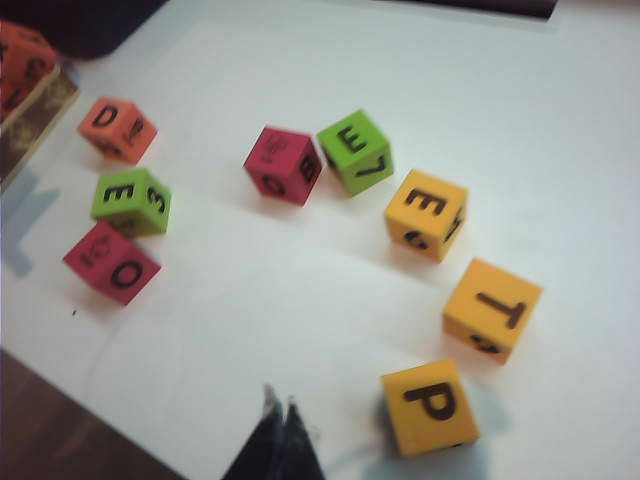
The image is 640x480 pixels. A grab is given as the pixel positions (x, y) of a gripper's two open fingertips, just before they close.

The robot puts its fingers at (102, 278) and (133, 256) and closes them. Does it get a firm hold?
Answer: No

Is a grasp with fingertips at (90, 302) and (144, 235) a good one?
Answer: Yes

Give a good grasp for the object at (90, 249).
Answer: [[83, 294], [152, 241]]

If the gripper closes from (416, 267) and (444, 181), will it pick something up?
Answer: Yes

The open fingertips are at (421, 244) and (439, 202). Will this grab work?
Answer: No

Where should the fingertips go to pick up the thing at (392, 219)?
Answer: [[385, 203], [468, 243]]

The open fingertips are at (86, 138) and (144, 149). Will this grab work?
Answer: Yes

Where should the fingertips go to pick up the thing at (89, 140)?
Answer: [[119, 164], [146, 109]]

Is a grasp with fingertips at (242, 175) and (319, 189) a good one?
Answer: Yes

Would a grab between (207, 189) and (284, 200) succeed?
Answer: No

